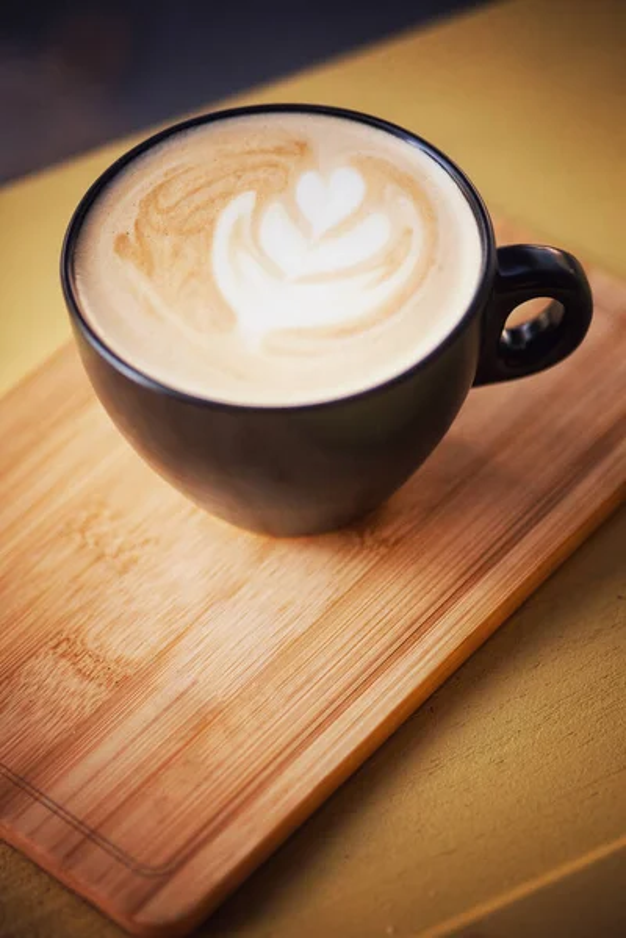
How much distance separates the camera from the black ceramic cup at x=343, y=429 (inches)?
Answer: 15.9 inches
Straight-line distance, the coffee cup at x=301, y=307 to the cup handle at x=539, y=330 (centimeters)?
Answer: 6.7 centimeters
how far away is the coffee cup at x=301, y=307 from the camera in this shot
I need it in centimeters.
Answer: 41.8 centimeters
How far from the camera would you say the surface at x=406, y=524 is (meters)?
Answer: 0.468 meters
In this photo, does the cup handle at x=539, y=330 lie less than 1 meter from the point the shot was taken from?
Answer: yes
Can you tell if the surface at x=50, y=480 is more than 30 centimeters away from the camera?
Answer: yes
